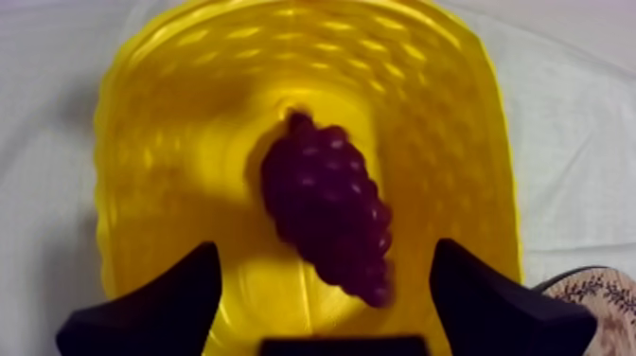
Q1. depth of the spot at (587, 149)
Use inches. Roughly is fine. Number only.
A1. 12

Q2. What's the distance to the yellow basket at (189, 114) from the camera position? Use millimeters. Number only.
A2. 219

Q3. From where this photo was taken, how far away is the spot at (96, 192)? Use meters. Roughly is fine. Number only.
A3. 0.13

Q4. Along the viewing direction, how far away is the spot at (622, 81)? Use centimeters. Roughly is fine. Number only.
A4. 31

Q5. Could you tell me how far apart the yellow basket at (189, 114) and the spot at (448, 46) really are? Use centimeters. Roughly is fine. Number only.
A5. 16

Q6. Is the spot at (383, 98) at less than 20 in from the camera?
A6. yes

